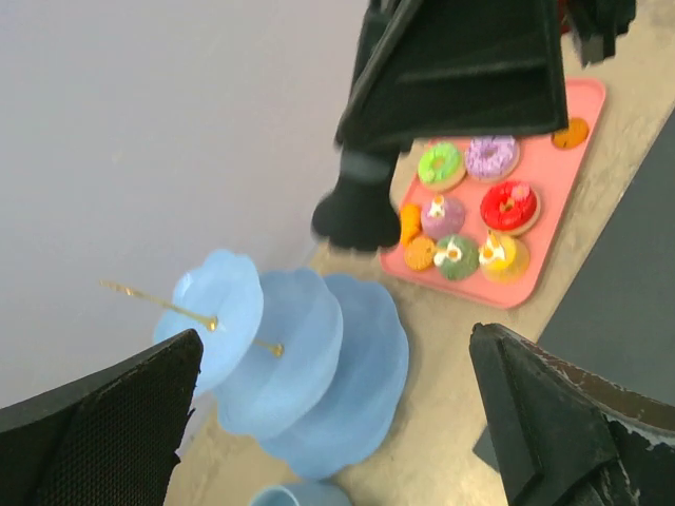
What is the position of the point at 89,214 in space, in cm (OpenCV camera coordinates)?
(-29.6, -4.6, 56.1)

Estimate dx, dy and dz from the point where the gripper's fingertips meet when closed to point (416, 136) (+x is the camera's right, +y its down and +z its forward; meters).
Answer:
(0.027, -0.069, 0.016)

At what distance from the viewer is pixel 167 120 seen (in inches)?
22.42

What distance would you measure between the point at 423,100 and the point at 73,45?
19.18 inches

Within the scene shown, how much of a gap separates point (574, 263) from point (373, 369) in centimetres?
26.4

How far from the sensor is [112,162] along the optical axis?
0.554 m

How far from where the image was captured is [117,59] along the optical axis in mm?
519

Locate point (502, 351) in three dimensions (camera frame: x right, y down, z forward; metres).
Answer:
(0.047, 0.028, 0.126)

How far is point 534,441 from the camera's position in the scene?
10.2 centimetres

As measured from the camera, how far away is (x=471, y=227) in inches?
21.96

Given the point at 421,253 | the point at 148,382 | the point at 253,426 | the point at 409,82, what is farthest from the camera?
the point at 421,253

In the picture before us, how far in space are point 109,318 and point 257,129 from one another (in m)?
0.323

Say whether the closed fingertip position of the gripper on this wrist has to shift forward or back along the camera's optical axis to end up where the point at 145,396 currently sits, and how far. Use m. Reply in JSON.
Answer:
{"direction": "back", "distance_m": 0.037}

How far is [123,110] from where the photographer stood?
21.28 inches

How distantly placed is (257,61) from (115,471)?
58.9 centimetres

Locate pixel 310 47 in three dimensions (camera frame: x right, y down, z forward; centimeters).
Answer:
(-3.7, -28.6, 63.7)

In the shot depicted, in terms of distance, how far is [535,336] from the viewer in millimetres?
459

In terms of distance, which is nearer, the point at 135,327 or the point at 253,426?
the point at 253,426

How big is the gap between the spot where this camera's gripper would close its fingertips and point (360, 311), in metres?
0.468

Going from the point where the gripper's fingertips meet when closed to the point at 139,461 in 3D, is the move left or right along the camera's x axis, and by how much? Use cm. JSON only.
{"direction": "left", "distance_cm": 4.9}

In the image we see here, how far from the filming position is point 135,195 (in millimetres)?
582

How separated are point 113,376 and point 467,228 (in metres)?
0.508

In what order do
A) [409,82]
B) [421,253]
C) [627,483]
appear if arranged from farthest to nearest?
[421,253] → [409,82] → [627,483]

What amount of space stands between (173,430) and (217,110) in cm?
53.9

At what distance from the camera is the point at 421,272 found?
577 mm

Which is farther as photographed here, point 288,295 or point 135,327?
point 135,327

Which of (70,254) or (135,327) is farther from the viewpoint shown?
(135,327)
